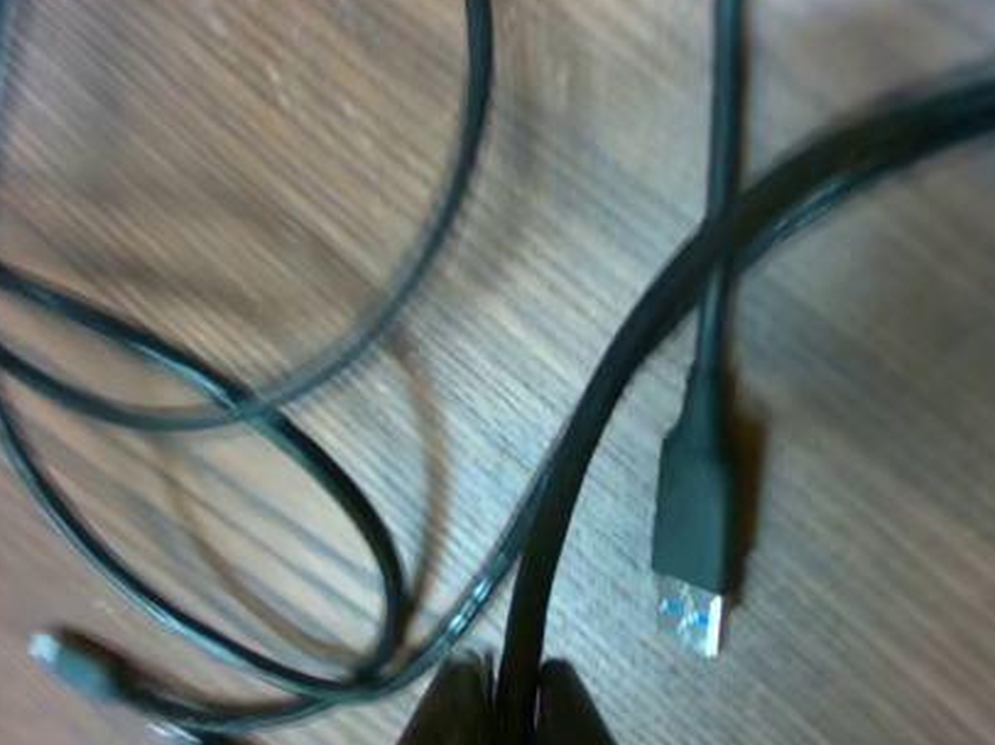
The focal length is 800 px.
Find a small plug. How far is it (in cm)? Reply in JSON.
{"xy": [692, 535], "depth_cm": 13.5}
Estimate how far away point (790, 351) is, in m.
0.126
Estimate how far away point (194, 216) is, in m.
0.163
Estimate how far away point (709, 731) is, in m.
0.151
